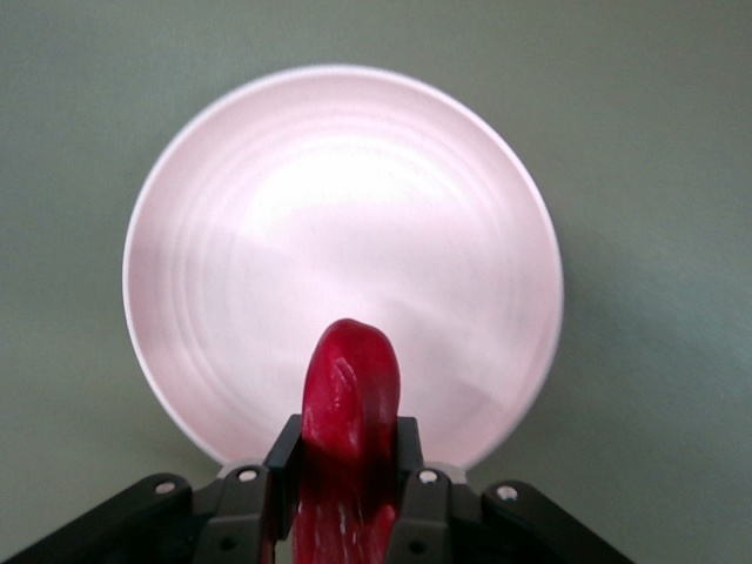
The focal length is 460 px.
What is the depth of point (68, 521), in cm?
26.8
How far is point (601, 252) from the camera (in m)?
0.225
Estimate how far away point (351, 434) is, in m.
0.135
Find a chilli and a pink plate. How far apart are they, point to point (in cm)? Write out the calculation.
Chilli: pixel (347, 407), depth: about 13.7 cm
Pink plate: pixel (234, 234), depth: about 22.4 cm
Difference across the image: about 8.8 cm
Depth difference = 22.4 - 13.7 = 8.7 cm
Distance = sqrt(difference across the image^2 + depth difference^2) = sqrt(8.8^2 + 8.7^2) = 12.4 cm
